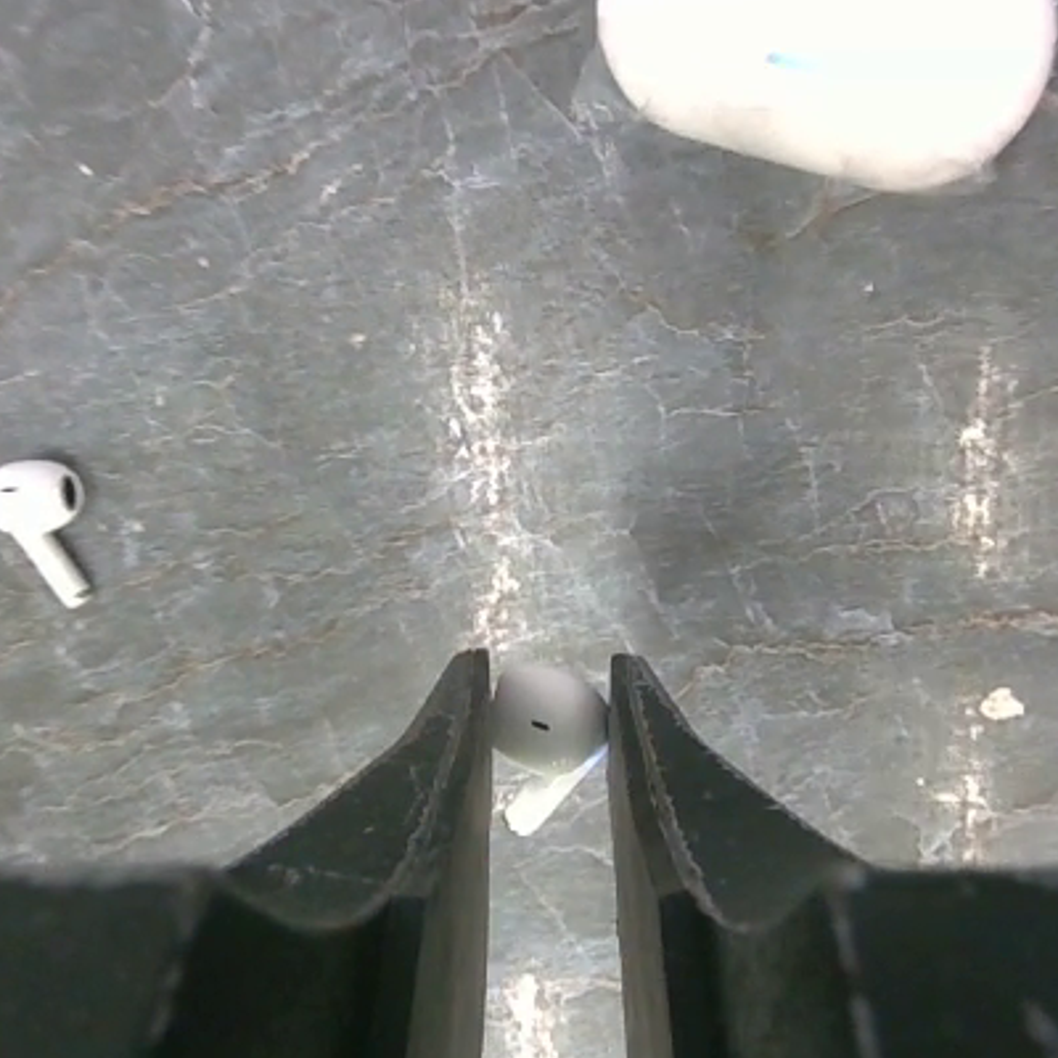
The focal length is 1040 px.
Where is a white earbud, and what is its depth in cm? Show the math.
Location: (30, 495)
Opposite edges: (24, 549), (84, 494)
Span in pixels = sqrt((84 - 24)^2 + (549 - 494)^2) = 81 px
Real span ≈ 1.7 cm
Depth = focal length * real span / span in pixels = 1040 * 1.7 / 81 = 21.8 cm
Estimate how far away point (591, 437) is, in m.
0.189
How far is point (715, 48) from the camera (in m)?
0.149
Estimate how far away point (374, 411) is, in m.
0.197
